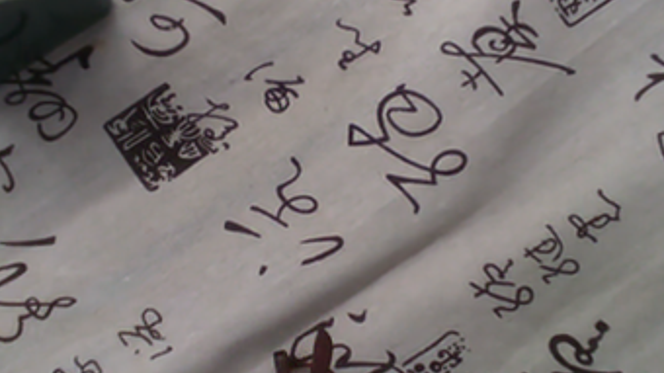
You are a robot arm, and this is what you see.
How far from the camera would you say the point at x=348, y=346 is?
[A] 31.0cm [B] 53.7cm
A
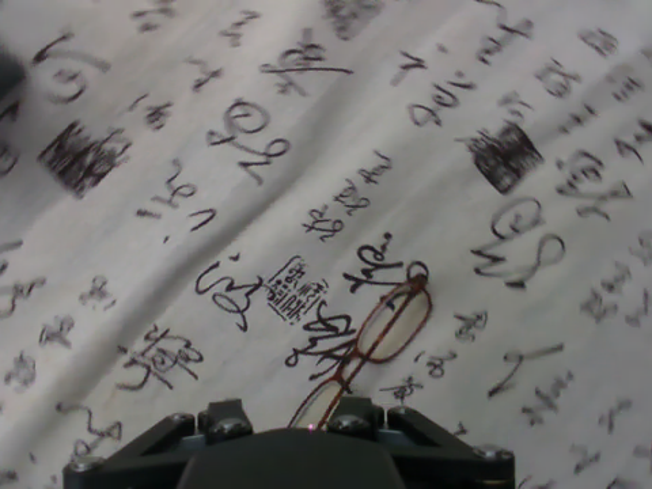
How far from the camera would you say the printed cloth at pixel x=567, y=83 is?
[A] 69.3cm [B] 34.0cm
B
